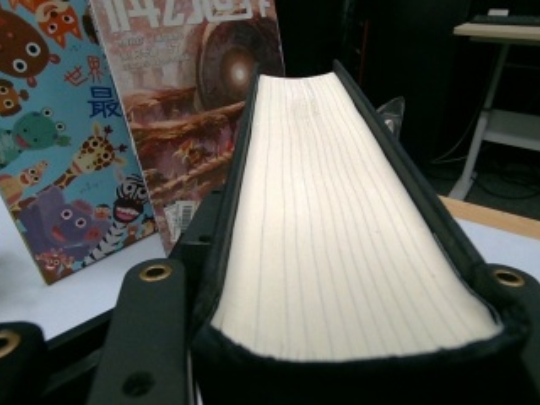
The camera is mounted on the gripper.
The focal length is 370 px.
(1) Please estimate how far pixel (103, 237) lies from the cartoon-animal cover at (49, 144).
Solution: 10.4 cm.
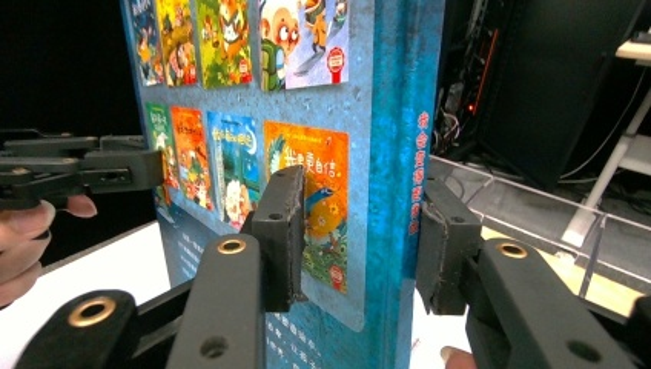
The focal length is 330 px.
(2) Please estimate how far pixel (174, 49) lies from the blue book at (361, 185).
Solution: 15.3 cm.
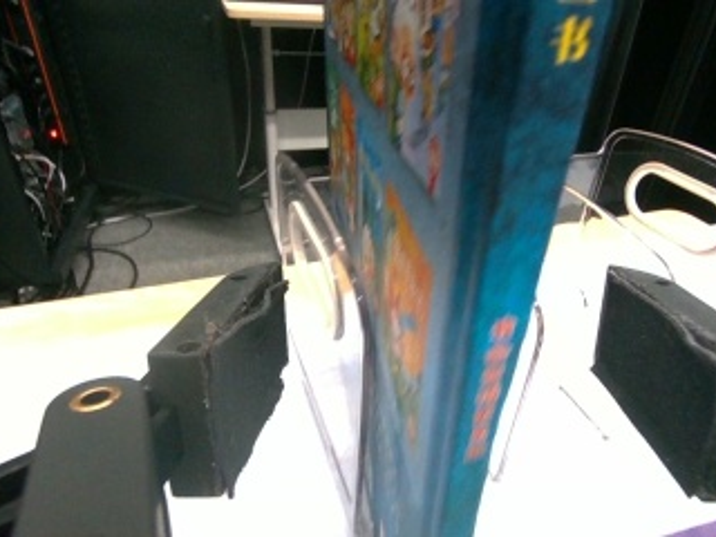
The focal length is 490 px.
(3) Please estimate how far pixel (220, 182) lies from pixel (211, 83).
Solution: 28.8 cm.
